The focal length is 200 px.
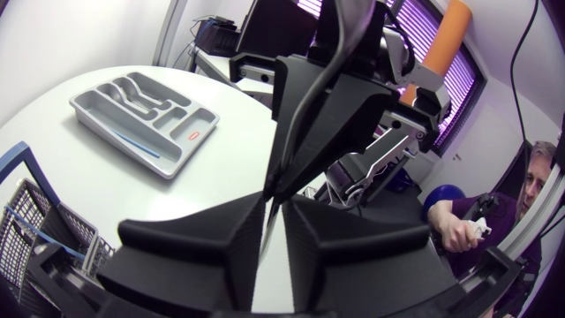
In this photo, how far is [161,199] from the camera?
0.32 m

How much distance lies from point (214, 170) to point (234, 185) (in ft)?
0.19

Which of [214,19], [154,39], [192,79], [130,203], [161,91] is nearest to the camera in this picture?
[130,203]

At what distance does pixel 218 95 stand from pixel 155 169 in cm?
48.6

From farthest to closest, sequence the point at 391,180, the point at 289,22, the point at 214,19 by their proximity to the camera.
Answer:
the point at 391,180, the point at 289,22, the point at 214,19

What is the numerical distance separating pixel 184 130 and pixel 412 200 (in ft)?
10.41

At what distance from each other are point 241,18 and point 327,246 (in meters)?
2.25

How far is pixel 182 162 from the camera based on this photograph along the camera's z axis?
1.225 feet

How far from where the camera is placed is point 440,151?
2.57m

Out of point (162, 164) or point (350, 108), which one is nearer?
point (350, 108)

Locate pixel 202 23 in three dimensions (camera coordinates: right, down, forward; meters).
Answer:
(-0.495, -0.835, 1.141)

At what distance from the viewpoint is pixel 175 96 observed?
1.777 ft

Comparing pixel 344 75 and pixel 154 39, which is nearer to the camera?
pixel 344 75

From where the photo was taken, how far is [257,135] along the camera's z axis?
0.64 m

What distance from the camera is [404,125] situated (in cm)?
11.2

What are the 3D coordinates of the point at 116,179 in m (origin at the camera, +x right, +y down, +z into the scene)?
(-0.301, 0.068, 0.292)

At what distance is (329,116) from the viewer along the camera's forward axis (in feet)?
0.29

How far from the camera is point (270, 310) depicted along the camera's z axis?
0.779ft

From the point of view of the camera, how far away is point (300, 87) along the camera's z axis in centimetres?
10.0

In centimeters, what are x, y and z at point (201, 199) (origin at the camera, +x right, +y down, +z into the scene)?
(-14.2, 10.8, 36.3)

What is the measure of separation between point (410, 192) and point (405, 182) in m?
0.55

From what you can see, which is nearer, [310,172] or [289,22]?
[310,172]

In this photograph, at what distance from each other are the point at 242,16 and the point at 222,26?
34.80 inches
